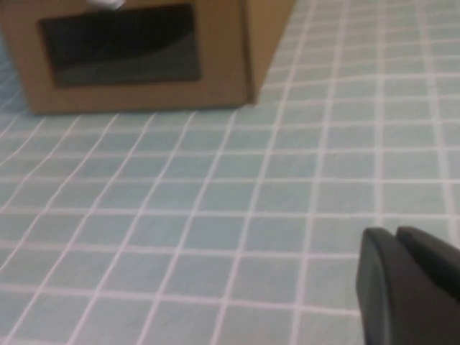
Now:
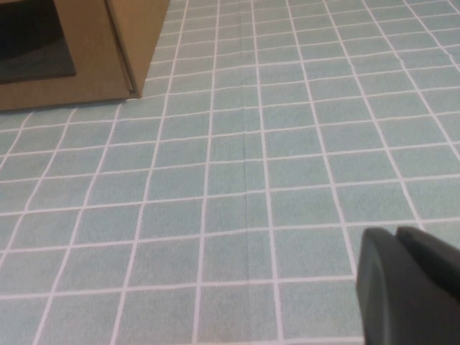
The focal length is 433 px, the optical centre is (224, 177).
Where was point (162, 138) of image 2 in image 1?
[273, 149]
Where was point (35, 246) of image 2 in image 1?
[149, 244]
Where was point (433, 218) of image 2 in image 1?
out of view
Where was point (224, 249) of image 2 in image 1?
[327, 274]
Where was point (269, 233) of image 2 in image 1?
hidden
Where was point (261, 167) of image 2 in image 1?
[374, 189]
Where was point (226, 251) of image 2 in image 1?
[328, 277]
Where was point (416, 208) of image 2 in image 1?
out of view
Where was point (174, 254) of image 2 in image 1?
[275, 271]
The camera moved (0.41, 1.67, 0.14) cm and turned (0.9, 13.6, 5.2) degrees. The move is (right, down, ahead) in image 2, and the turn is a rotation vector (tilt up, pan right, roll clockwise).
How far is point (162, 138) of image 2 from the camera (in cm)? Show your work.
Match in image 1: (273, 149)
Lens distortion: small
Without the rotation = (273, 149) rotated by (-0.9, -13.6, -5.2) degrees = (167, 156)
Shift in y = 156 − 138 = 18 px
Pixels from centre = 156 − 177 = -21 px
Depth = (focal length × move down − pixels from centre × move ahead) / shift = (433 × 1.67 − (-21) × 0.14) / 18 = (723.11 − (-2.94)) / 18 = 726.05 / 18 = 40.3 cm
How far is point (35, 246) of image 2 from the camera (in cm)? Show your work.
Match in image 1: (149, 244)
Lens distortion: small
Without the rotation = (149, 244) rotated by (-0.9, -13.6, -5.2) degrees = (44, 268)
Shift in y = 268 − 246 = 22 px
Pixels from centre = 268 − 177 = 91 px
Depth = (focal length × move down − pixels from centre × move ahead) / shift = (433 × 1.67 − 91 × 0.14) / 22 = (723.11 − 12.74) / 22 = 710.37 / 22 = 32.3 cm
